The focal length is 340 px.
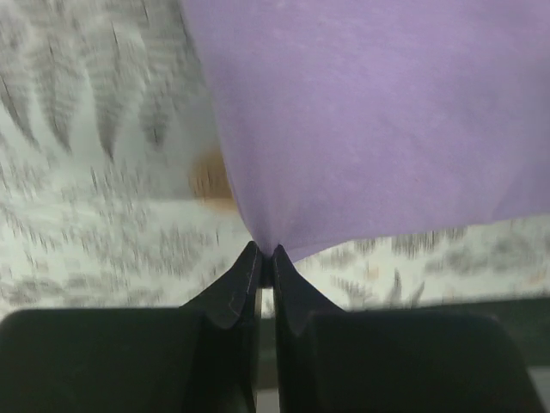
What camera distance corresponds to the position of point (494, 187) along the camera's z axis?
16.9 centimetres

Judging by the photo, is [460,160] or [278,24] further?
[460,160]

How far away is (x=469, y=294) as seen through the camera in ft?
0.831

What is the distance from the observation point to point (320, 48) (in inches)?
4.96

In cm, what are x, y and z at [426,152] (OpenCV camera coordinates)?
(7.3, -2.6, 15.5)

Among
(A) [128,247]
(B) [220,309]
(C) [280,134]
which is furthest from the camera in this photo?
(A) [128,247]

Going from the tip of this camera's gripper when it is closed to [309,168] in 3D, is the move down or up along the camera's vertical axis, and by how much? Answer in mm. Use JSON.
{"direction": "up", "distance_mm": 37}

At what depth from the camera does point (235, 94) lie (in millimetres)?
136

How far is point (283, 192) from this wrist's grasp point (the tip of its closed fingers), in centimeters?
2.9

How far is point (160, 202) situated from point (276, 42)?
9.5cm

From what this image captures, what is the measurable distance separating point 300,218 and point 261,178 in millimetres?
29

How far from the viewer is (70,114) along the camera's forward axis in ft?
0.455

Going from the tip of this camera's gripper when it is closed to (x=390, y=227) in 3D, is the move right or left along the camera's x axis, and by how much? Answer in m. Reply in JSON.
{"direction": "right", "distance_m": 0.069}

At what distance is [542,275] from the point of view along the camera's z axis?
247 millimetres

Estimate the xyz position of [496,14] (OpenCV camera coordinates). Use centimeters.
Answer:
(8.3, -7.1, 12.1)

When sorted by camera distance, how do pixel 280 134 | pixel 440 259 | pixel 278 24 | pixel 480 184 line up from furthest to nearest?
pixel 440 259 > pixel 480 184 > pixel 280 134 > pixel 278 24

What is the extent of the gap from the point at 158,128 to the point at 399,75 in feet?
0.336

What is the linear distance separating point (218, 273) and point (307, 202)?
7.9cm

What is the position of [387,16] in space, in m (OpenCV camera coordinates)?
(0.043, -0.069, 0.120)

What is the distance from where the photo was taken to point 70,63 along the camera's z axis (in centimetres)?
12.6

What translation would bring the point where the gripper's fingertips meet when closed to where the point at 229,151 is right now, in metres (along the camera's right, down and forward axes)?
(-0.017, -0.045, 0.004)

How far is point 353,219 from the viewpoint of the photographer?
180 mm

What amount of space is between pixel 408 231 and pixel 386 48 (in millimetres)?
103

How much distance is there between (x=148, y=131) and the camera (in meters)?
0.146

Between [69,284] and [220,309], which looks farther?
[69,284]

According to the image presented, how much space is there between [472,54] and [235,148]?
0.332 ft
